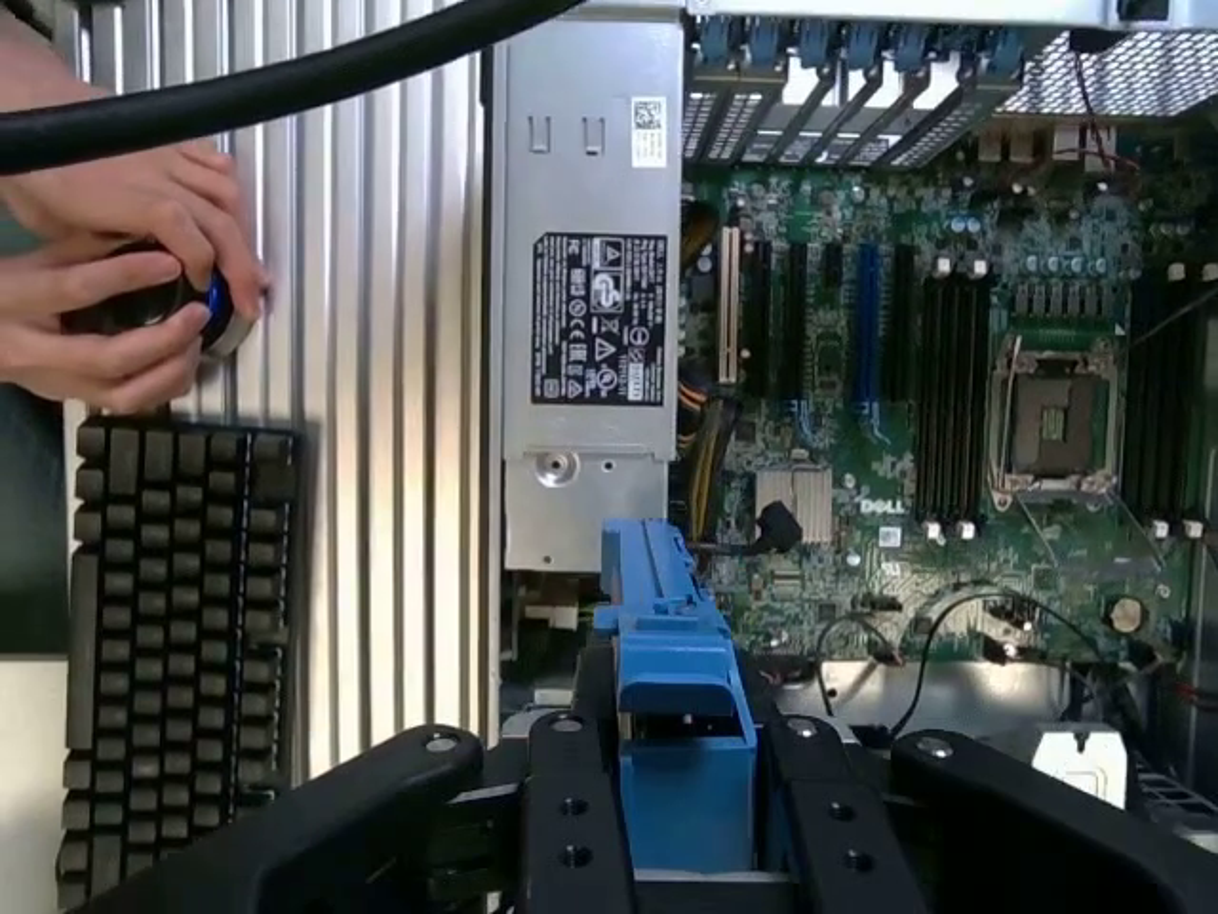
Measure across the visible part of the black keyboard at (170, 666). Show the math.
Real span ≈ 12.2 cm
Opposite edges: (70, 661), (289, 672)
Span in pixels = √((289 − 70)² + (672 − 661)²) = 219 px
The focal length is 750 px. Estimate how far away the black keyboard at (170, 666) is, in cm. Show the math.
Distance from the camera = focal length × real span ÷ span in pixels = 750 × 12.2 ÷ 219 = 41.8 cm
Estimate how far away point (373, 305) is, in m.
0.448
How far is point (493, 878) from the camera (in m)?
0.101
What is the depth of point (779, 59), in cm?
30.9
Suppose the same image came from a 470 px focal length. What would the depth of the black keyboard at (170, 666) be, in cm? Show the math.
Distance from the camera = focal length × real span ÷ span in pixels = 470 × 12.2 ÷ 219 = 26.2 cm
